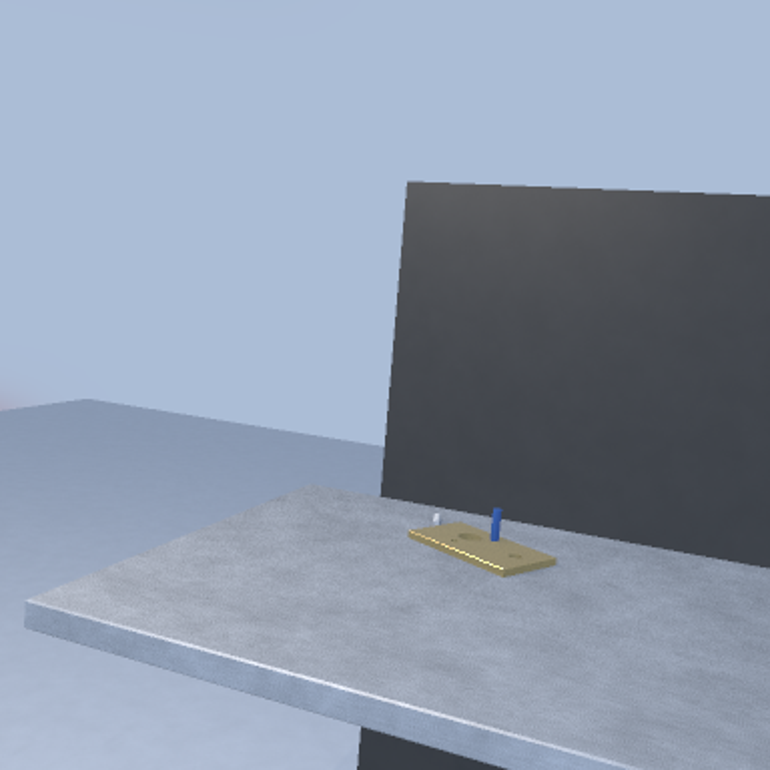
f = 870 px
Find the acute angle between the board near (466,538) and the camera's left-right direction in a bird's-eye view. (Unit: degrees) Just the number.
50
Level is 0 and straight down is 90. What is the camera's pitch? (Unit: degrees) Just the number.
7
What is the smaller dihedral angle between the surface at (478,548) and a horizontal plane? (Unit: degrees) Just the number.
6
